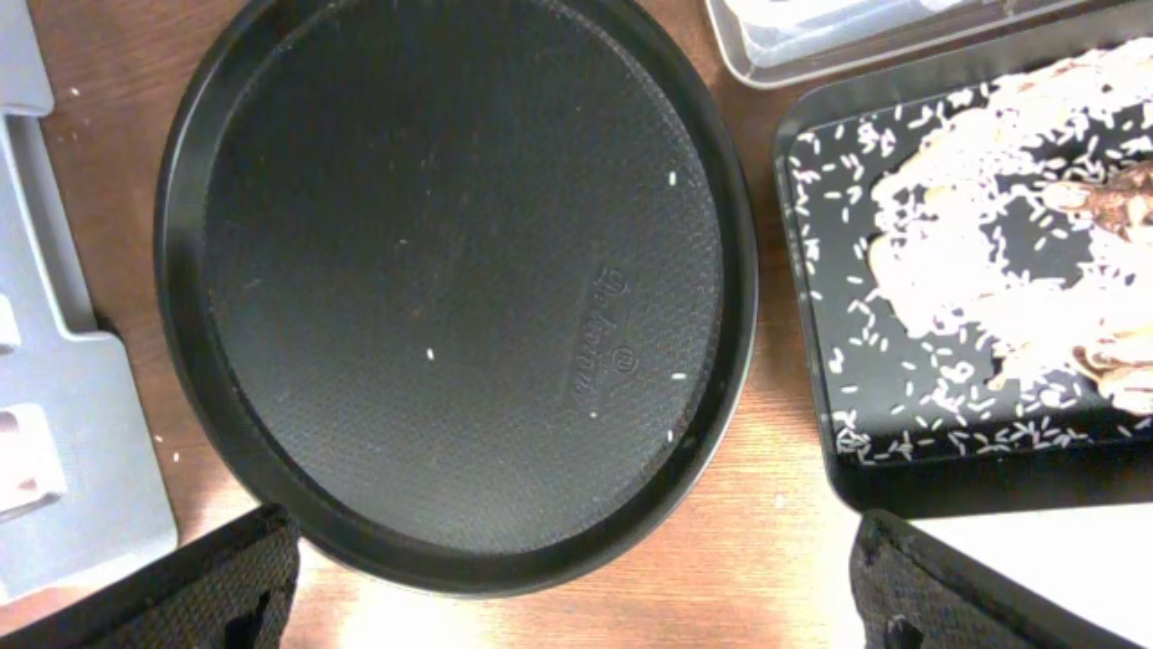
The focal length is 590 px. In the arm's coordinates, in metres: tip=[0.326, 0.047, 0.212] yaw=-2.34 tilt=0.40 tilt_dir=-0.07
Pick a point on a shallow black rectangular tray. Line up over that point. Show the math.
Shallow black rectangular tray: pixel (1038, 475)
Where the gripper would land: (682, 340)
Gap right in the picture ≈ 0.157 m
Gap up in the picture ≈ -0.050 m
Picture right, in the arm's axes = (cos(yaw), sin(yaw)) = (cos(-2.34), sin(-2.34)) = (-0.696, -0.718)
Picture up, in the arm's axes = (-sin(yaw), cos(yaw)) = (0.718, -0.696)
Move = gap right * picture right + gap up * picture up = 0.157 * (-0.696, -0.718) + (-0.050) * (0.718, -0.696) = (-0.145, -0.078) m
New position = tip + move = (0.326, 0.047) + (-0.145, -0.078) = (0.181, -0.031) m
Length of the move = sqrt((-0.145)^2 + (-0.078)^2) = 0.165 m
Lined up already (within 0.02 m)? 0.165 >= 0.02, so no
